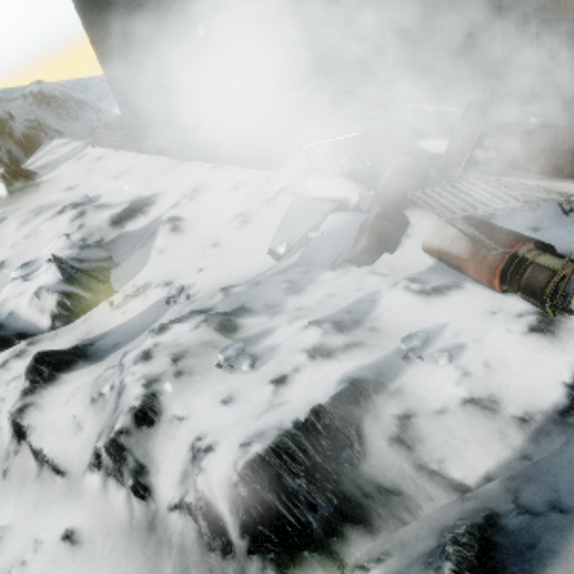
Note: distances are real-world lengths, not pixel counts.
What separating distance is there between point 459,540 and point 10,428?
11.1 ft

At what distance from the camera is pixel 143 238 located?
23.1ft

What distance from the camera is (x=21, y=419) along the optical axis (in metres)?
4.16

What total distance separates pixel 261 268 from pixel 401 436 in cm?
243

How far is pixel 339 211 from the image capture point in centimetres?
525

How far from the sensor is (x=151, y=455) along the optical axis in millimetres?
3371

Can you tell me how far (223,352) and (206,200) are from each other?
3620mm

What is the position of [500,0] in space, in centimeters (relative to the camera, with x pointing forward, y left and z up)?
(484, -136, 187)

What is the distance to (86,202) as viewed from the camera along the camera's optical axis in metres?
8.44

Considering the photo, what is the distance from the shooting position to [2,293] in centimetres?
656

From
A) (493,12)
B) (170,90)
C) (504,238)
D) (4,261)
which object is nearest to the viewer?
(504,238)

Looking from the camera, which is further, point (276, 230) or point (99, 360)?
point (276, 230)

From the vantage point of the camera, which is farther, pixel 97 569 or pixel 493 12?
pixel 493 12

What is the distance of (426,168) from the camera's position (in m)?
5.37

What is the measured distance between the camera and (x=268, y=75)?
24.6 ft

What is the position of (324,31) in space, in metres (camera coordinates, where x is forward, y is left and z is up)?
(6.47, -0.27, 2.39)

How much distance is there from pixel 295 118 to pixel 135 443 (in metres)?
5.03

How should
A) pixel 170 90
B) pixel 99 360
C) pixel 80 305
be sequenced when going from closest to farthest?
1. pixel 99 360
2. pixel 80 305
3. pixel 170 90

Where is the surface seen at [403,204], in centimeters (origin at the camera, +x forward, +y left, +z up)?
(500, -82, 58)

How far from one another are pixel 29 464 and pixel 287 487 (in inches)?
87.2

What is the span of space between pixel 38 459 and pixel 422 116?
4.17 metres

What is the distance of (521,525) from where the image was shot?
275 centimetres
